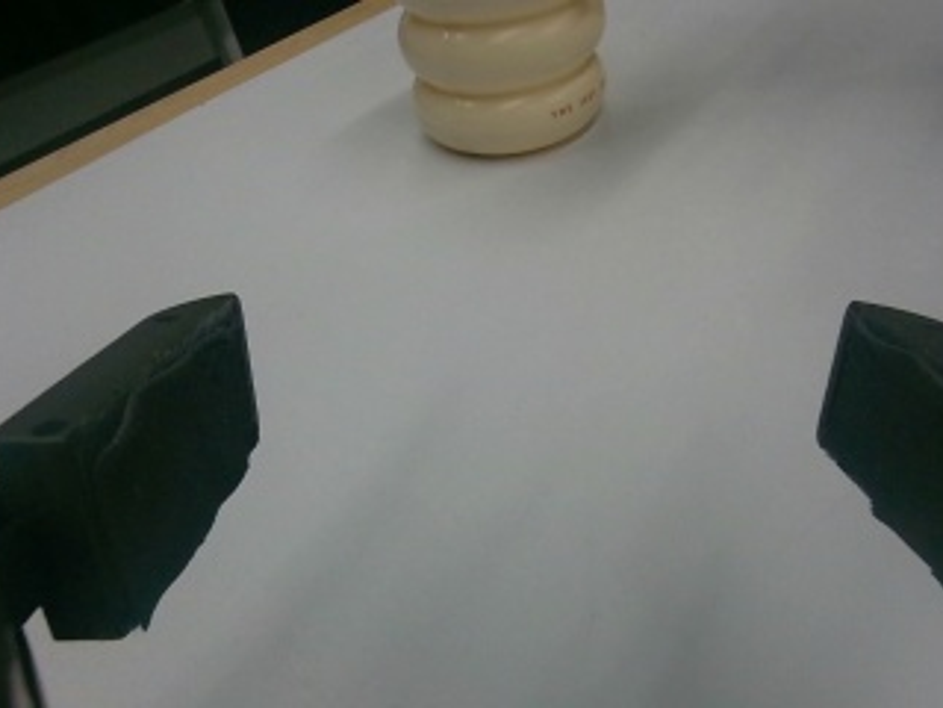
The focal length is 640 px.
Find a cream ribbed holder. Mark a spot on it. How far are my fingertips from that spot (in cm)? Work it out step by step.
Where the fingertips would meet: pixel (549, 365), depth ~ 11.2 cm
Cream ribbed holder: pixel (502, 60), depth ~ 29.0 cm
Ahead = object depth - fingertip depth = 29.0 - 11.2 = 17.8 cm
Right of the fingertips ~ -0.5 cm
Down from the fingertips ~ -13.6 cm
Distance = sqrt(ahead**2 + right**2 + down**2) = sqrt(17.8**2 + (-0.5)**2 + (-13.6)**2) = 22.4 cm
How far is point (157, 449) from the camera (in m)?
0.07
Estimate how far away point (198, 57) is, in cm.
175.4
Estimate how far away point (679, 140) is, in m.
0.32
